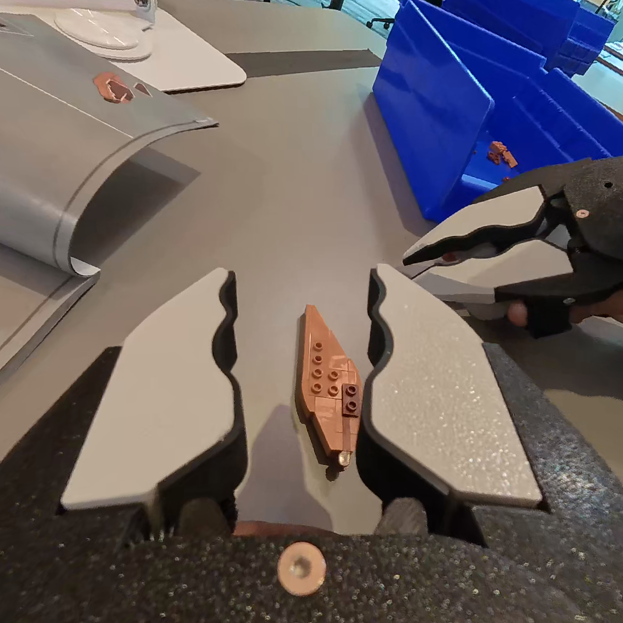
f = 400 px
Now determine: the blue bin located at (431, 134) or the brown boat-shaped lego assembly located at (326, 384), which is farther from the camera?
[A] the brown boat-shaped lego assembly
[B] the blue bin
B

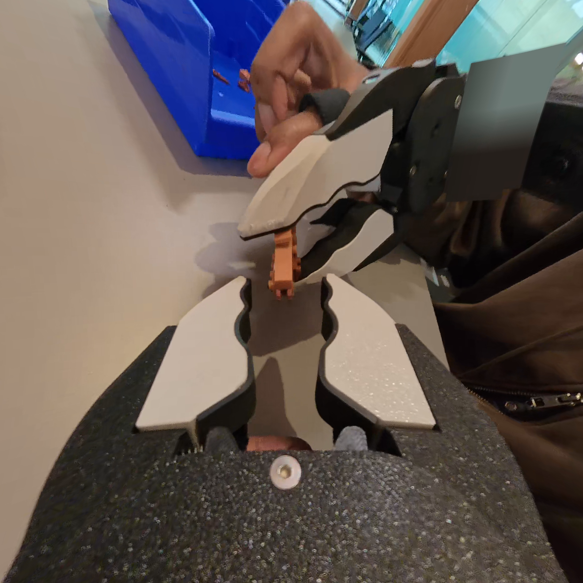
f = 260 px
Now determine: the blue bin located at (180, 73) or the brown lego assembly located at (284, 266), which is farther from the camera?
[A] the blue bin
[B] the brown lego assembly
A

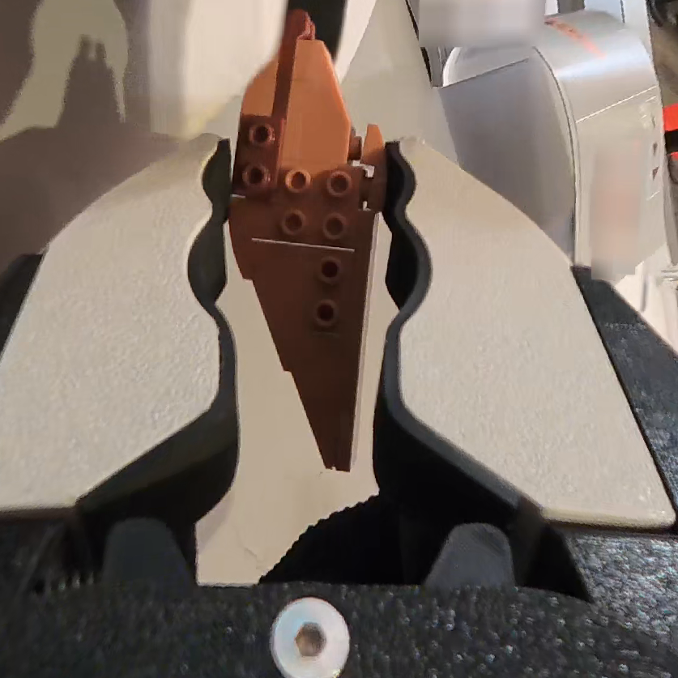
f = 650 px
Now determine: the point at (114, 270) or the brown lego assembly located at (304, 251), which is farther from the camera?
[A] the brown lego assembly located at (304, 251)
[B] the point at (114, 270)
A

